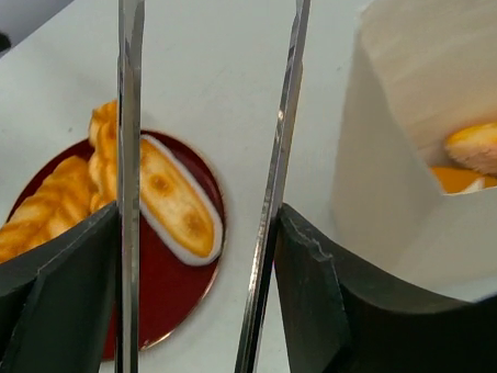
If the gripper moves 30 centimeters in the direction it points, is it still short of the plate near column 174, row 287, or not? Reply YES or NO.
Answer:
NO
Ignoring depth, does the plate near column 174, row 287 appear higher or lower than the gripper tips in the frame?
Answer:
lower
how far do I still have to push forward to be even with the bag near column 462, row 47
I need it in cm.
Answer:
~20.2 centimeters
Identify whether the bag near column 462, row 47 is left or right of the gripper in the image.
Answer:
right
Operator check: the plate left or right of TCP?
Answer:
left
